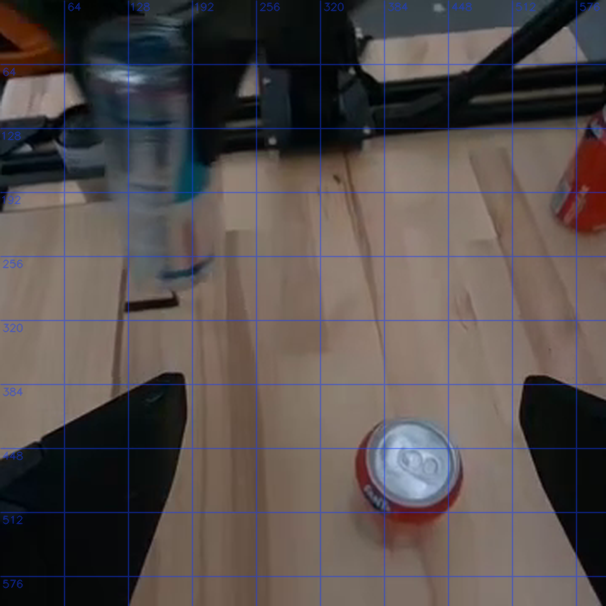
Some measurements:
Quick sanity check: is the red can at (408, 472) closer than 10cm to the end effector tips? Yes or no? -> No.
